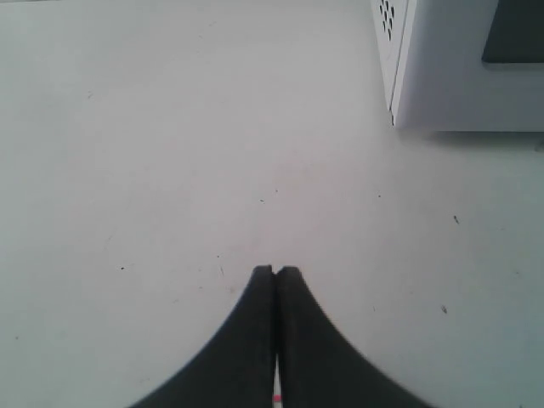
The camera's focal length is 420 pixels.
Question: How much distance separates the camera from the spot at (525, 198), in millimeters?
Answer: 316 mm

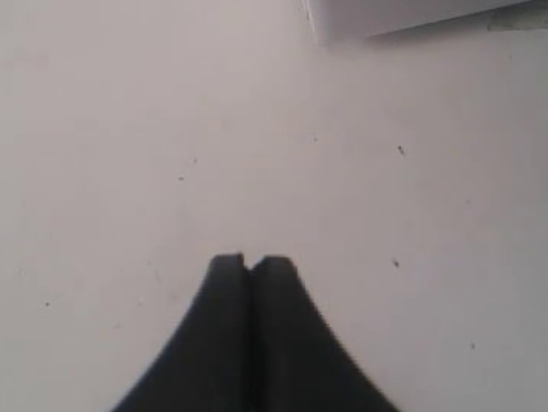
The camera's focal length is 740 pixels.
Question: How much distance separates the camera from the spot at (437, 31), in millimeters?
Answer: 521 mm

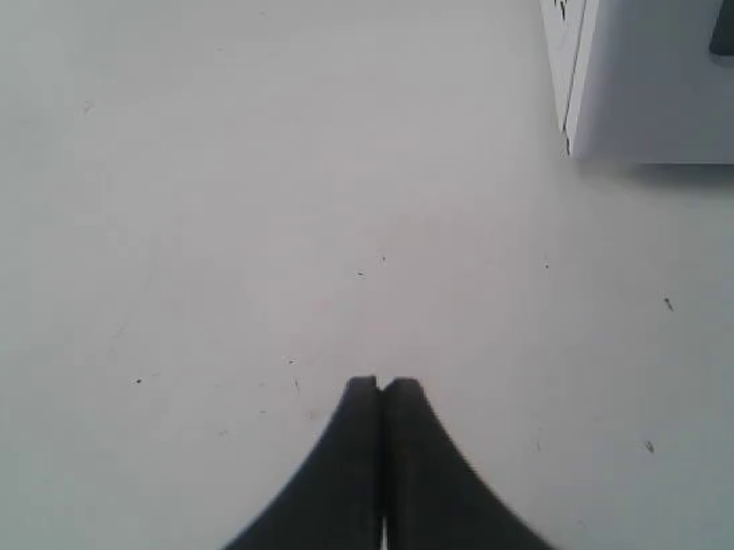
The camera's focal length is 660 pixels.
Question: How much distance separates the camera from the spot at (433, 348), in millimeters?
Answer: 296 mm

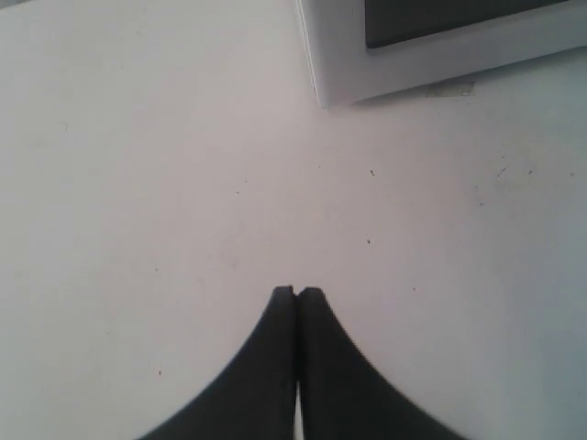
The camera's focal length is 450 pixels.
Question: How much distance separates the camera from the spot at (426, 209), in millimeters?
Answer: 437 mm

